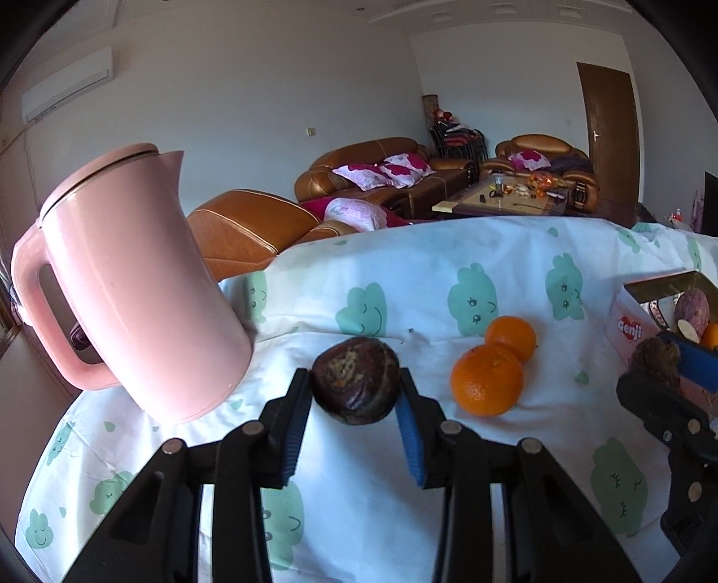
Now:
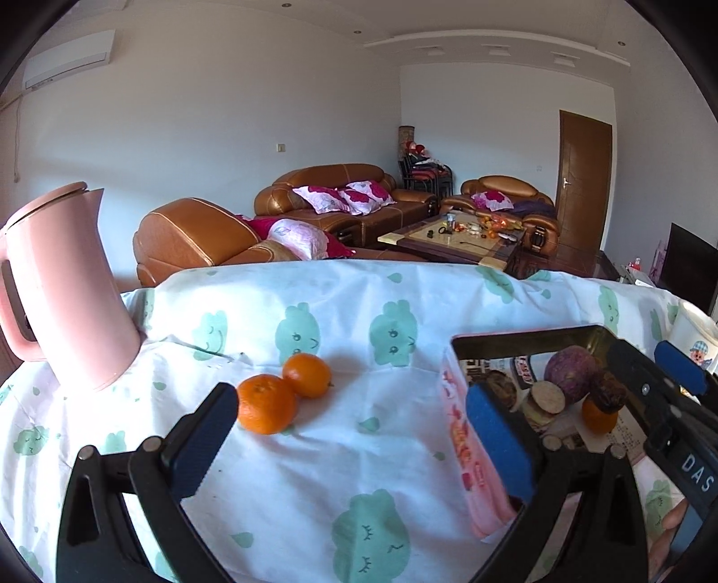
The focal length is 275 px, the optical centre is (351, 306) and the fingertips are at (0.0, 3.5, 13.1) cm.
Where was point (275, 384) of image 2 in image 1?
[505, 354]
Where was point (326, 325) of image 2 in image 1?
[503, 286]
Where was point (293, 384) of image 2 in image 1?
[513, 351]
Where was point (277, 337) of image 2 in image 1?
[451, 305]
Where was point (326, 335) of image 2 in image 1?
[503, 296]
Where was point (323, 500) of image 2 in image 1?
[574, 462]
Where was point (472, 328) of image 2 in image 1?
[618, 277]
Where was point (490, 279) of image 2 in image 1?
[619, 231]
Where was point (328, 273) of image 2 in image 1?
[488, 231]
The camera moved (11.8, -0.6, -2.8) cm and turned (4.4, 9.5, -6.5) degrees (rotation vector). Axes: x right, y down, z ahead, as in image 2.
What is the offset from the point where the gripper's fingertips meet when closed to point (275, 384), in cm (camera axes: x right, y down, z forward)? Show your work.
In image 1: (505, 354)
Lens distortion: too large to triangulate
Depth ~ 18.4 cm
Right of the camera ~ -5.4 cm
Down from the camera ~ 5.5 cm
From the fingertips = (right, down, depth) - fingertips = (-5.4, 5.5, 18.4) - (0.0, 3.5, 13.1) = (-5.4, 2.0, 5.3) cm
Between the fingers? no
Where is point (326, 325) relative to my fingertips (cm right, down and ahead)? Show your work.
In image 1: (503, 286)
Lens distortion: too large to triangulate
Depth ~ 25.8 cm
Right of the camera = (x - centre x) * depth / focal length = (326 - 351) * 25.8 / 275 = -2.3 cm
Down from the camera = (y - centre y) * depth / focal length = (325 - 306) * 25.8 / 275 = 1.8 cm
From the fingertips = (right, down, depth) - fingertips = (-2.3, 1.8, 25.8) - (0.0, 3.5, 13.1) = (-2.3, -1.7, 12.7) cm
Between the fingers? no
